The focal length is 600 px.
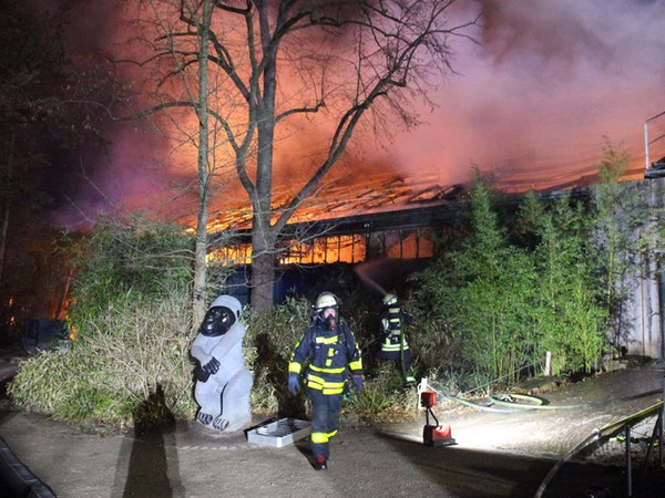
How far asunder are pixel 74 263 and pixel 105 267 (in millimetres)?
776

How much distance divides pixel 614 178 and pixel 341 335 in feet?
24.9

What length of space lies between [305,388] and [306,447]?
1.92 metres

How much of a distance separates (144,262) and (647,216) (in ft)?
29.8

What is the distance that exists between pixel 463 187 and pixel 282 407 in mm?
10893

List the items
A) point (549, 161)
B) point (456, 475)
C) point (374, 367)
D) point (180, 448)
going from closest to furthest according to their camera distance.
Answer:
point (456, 475), point (180, 448), point (374, 367), point (549, 161)

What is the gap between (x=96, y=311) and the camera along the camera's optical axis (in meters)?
9.96

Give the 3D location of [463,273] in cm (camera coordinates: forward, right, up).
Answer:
(1083, 237, -45)

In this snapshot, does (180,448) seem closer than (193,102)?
Yes

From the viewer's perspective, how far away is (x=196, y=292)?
9.22 metres

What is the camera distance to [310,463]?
6.39 metres

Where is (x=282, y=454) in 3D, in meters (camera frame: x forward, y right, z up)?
(6.76, -0.56, -2.29)

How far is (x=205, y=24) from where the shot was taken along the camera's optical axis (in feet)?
31.7

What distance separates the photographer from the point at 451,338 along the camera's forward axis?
36.9 ft

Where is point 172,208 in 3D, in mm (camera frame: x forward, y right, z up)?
(11338, -2970, 752)

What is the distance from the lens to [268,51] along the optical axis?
13.0 m

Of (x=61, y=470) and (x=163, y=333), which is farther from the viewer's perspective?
(x=163, y=333)

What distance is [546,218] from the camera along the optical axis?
1055 cm

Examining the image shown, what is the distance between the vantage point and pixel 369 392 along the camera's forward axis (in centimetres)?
888

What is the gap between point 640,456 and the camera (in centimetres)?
586

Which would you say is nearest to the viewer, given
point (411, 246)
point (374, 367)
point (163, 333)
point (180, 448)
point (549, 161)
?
point (180, 448)

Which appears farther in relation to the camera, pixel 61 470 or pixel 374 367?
pixel 374 367

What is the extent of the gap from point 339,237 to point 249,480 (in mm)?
12082
